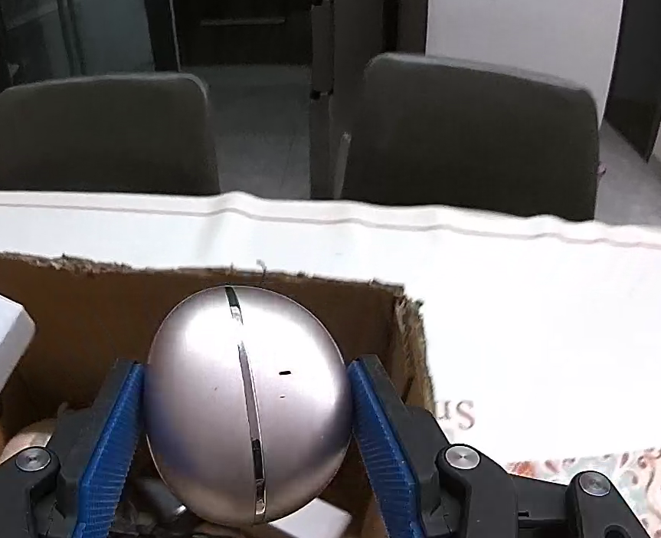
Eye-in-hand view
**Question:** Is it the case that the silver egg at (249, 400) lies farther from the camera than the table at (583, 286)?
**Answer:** Nope.

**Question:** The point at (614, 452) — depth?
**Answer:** 28.4 cm.

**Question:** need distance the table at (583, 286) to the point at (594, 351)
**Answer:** 8.4 cm.

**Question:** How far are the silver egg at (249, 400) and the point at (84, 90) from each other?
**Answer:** 58.8 cm.

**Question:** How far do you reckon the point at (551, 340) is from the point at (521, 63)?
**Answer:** 105.1 cm.

